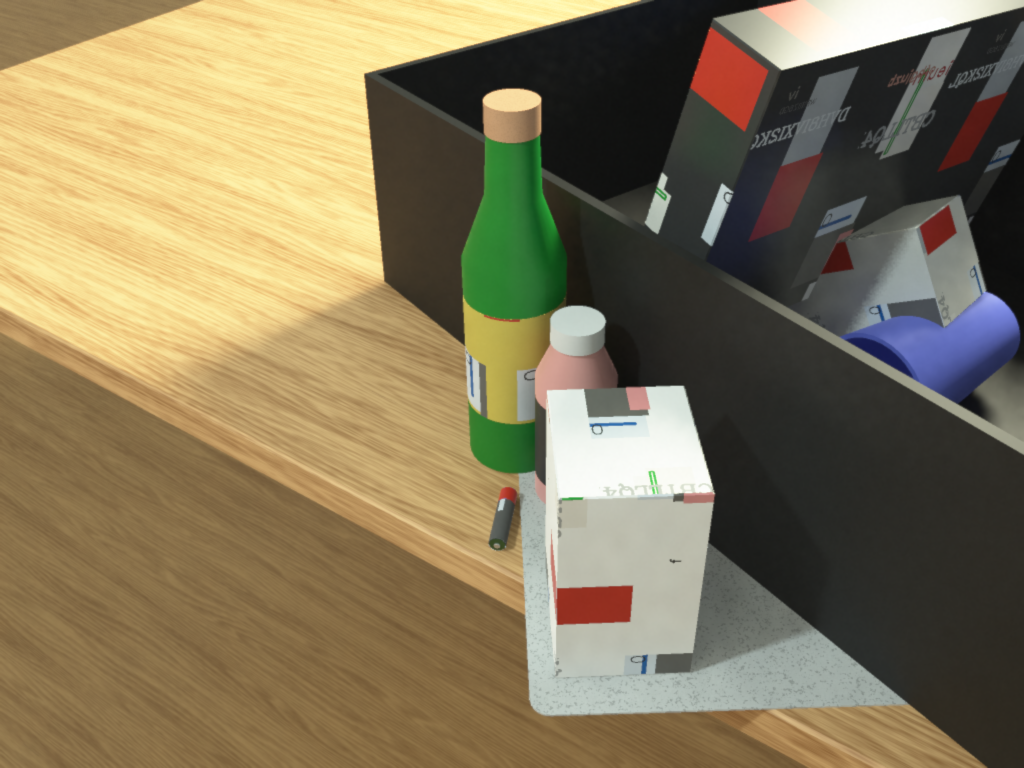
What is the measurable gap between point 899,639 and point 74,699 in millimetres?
1291

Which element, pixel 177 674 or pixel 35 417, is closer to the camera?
pixel 177 674

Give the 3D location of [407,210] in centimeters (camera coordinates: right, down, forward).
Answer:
(-7.5, -12.5, 77.5)

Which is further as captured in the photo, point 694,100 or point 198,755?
point 198,755

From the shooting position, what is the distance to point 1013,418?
2.303ft

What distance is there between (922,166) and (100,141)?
0.788m

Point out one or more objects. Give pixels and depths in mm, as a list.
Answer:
- box (899, 270): 664 mm

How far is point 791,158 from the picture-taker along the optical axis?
0.578 m

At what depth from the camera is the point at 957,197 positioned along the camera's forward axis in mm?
678

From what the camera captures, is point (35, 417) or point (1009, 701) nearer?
point (1009, 701)

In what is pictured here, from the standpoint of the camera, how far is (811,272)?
695 millimetres

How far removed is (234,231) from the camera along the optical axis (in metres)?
0.925

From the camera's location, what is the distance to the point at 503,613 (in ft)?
5.252

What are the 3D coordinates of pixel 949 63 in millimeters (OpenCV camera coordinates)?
(249, -182, 610)

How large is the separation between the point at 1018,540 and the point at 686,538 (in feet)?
0.449

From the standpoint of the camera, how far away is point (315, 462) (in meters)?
0.682

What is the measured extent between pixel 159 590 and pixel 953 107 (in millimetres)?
1370

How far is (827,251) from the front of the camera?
0.687 m
